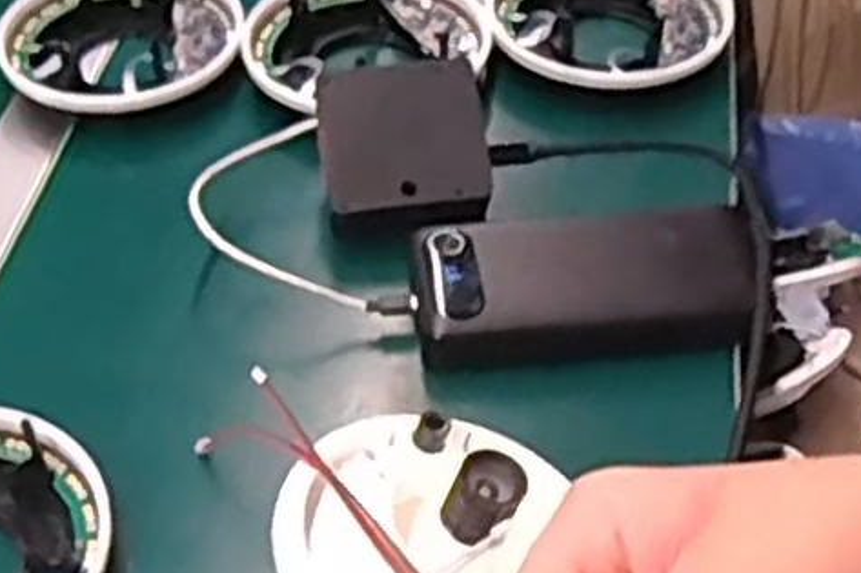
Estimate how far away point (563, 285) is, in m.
0.549
